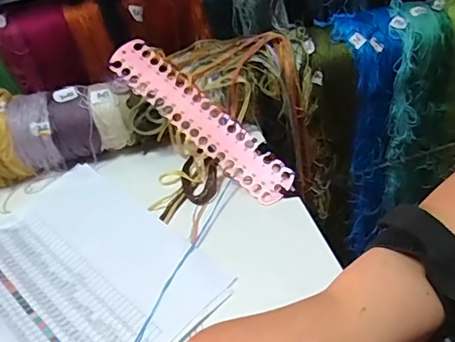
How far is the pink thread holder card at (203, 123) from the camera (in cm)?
61.2
